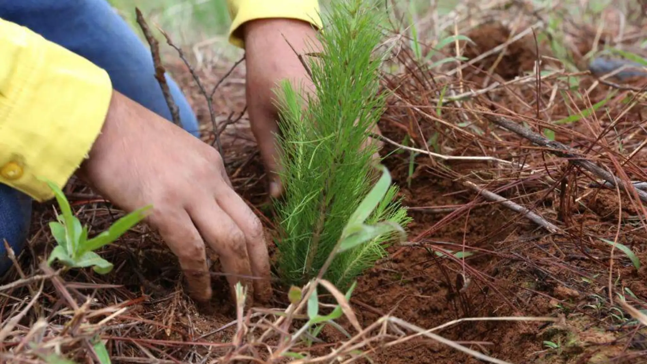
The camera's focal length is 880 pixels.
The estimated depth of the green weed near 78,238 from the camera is 58.5 centimetres.
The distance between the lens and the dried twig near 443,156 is 77.9 centimetres.
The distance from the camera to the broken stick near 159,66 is 81.0 centimetres.
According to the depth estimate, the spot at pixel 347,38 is 62.1 centimetres from the camera.
